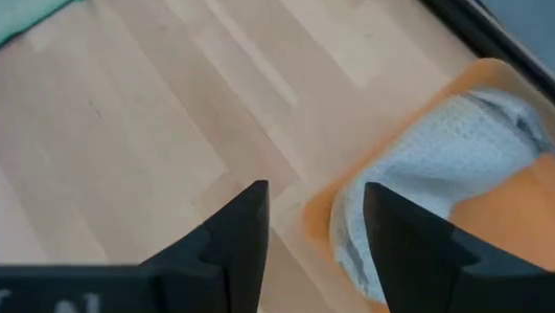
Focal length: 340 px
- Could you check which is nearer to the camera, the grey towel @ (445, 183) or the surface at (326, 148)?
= grey towel @ (445, 183)
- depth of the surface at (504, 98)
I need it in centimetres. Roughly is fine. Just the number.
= 23
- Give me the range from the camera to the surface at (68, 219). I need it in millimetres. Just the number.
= 336
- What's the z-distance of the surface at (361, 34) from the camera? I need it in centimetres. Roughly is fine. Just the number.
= 32
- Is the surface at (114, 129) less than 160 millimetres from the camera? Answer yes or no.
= no
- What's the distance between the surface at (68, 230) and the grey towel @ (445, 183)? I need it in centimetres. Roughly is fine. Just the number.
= 34
